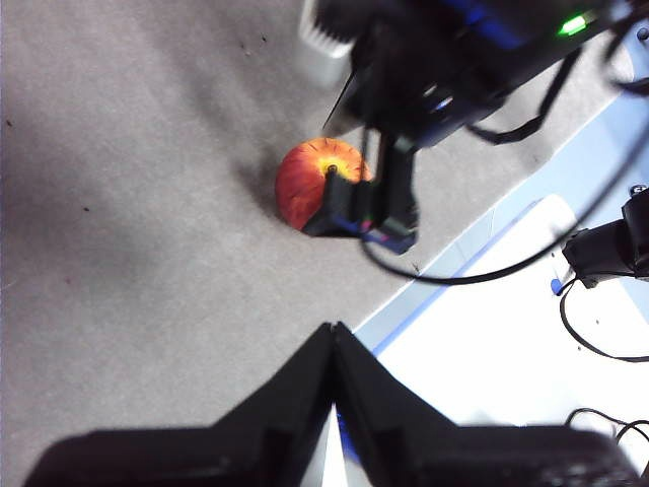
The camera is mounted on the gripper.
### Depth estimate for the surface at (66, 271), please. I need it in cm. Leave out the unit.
29.4

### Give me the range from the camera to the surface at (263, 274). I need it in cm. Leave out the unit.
35.6

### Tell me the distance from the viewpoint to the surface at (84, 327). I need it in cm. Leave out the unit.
29.0

